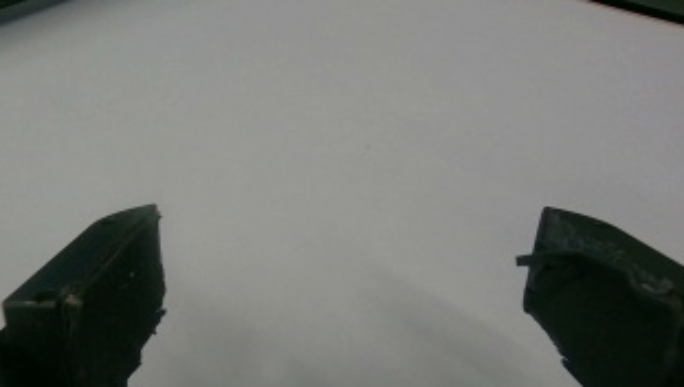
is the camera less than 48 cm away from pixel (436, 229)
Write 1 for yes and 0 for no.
1

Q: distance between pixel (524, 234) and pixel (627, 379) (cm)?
13.7 cm.

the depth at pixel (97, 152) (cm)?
21.3 cm.

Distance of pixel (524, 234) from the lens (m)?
0.208 m.

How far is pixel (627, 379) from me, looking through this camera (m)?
0.076 m.

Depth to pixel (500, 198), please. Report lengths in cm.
22.2 cm.

